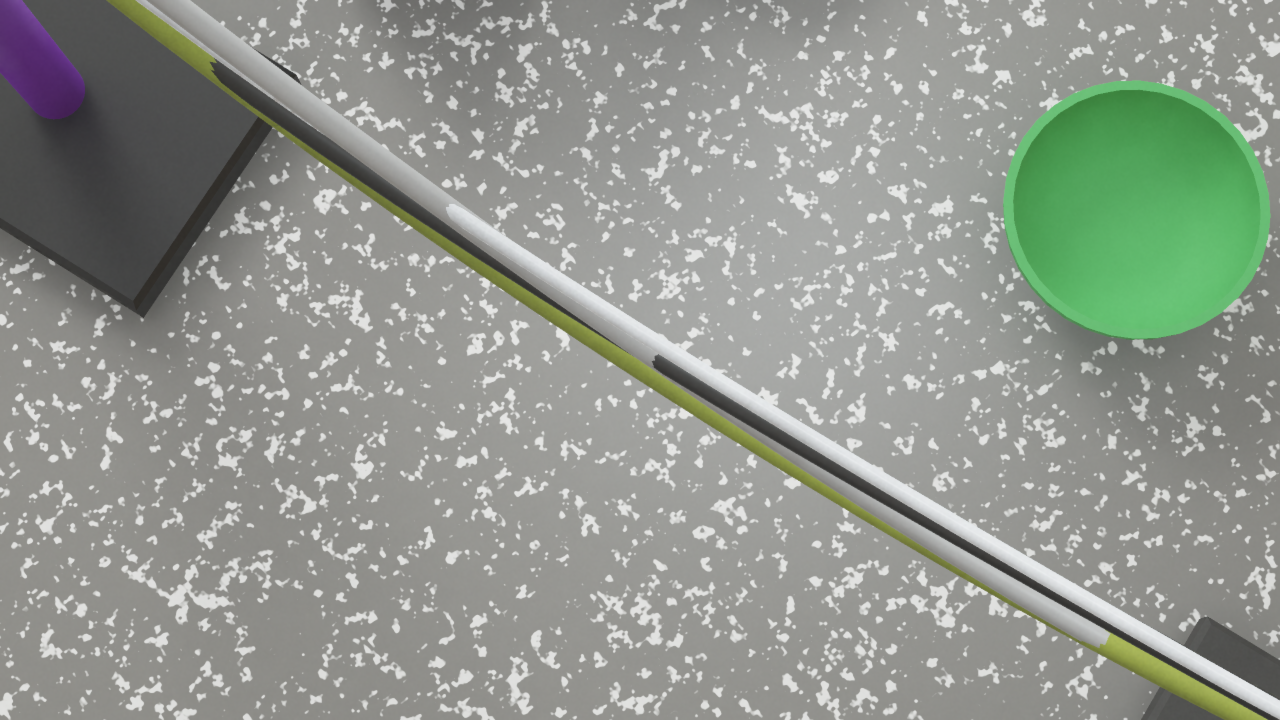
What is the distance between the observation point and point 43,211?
2.421ft

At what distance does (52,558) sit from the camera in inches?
28.83

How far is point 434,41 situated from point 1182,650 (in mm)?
355

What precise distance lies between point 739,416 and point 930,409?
20.2 centimetres

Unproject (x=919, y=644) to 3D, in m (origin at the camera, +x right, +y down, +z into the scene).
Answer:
(0.087, 0.089, 0.725)

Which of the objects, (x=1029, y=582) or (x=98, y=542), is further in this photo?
(x=98, y=542)

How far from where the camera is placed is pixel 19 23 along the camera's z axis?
0.671 m

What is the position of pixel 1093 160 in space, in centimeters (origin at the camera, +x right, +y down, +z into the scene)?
(14.6, -6.4, 74.9)

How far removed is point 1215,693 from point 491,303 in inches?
11.52

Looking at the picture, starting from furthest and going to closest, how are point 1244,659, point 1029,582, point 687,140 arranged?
point 687,140, point 1244,659, point 1029,582

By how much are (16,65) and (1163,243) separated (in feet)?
1.180

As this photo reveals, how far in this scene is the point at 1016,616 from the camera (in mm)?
727

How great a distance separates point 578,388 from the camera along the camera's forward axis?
2.432 ft

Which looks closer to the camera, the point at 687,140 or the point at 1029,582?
the point at 1029,582

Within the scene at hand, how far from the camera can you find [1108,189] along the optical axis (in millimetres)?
748

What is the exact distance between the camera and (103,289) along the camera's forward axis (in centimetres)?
73.5

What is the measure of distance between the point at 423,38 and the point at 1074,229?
0.722 ft

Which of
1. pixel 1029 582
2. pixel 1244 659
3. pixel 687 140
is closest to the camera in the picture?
pixel 1029 582

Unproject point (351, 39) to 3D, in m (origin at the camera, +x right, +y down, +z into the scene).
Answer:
(-0.095, -0.105, 0.764)

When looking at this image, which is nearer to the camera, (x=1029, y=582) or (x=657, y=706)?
(x=1029, y=582)

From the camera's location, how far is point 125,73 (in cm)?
74.6

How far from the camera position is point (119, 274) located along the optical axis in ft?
2.408

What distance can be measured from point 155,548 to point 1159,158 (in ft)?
1.124
